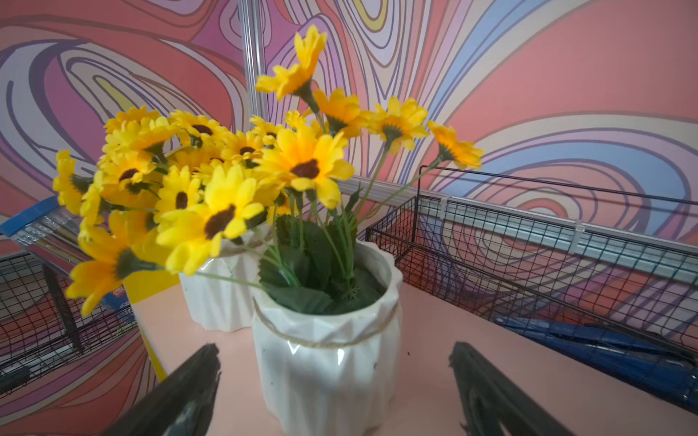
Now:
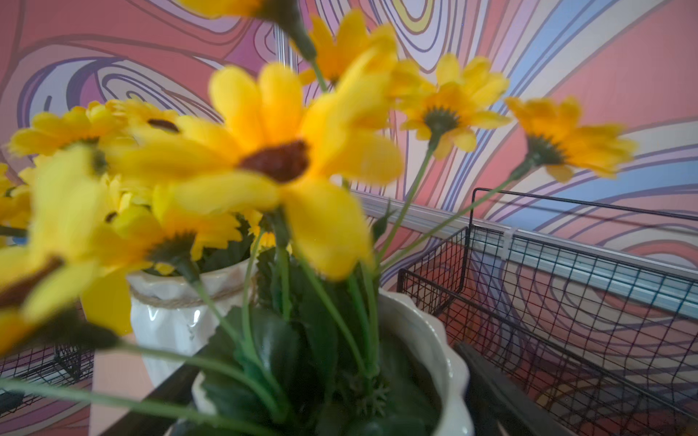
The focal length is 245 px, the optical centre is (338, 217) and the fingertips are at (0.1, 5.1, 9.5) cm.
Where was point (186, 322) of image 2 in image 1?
[227, 266]
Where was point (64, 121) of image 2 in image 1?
[140, 130]
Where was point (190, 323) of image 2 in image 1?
[230, 267]
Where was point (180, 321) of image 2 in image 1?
[223, 266]
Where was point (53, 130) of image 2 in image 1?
[133, 138]
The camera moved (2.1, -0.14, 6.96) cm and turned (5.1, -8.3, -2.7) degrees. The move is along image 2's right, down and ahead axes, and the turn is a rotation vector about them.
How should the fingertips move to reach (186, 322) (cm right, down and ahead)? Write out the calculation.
Same point in image 1: (227, 266)
Lens distortion: small
Corrected for the turn = (227, 266) rotated by (-5.1, 8.3, 2.7) degrees = (263, 282)
Parallax in x = 263 − 186 = 77 px
Pixels from centre = 263 − 338 = -75 px
Depth = (focal length × move right − pixels from centre × move ahead) / parallax = (245 × 2.1 − (-75) × 6.96) / 77 = (514.5 − (-522)) / 77 = 1036.5 / 77 = 13.5 cm
Right of the camera ≈ -8.4 cm
Down from the camera ≈ 5.4 cm
From the fingertips = (right, down, depth) − fingertips = (-8.4, 5.4, 13.5) − (0.1, 5.1, 9.5) = (-8.5, 0.3, 4.0) cm
Would closing now pinch that exact spot? no
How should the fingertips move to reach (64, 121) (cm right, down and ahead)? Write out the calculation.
Same point in image 1: (140, 130)
Lens distortion: small
Corrected for the turn = (140, 130) rotated by (-5.1, 8.3, 2.7) degrees = (200, 153)
Parallax in x = 200 − 64 = 136 px
Pixels from centre = 200 − 338 = -138 px
Depth = (focal length × move right − pixels from centre × move ahead) / parallax = (245 × 2.1 − (-138) × 6.96) / 136 = (514.5 − (-960.48)) / 136 = 1474.98 / 136 = 10.8 cm
Right of the camera ≈ -12.1 cm
Down from the camera ≈ -4.0 cm
From the fingertips = (right, down, depth) − fingertips = (-12.1, -4.0, 10.8) − (0.1, 5.1, 9.5) = (-12.2, -9.1, 1.3) cm
Would closing now pinch that exact spot? no
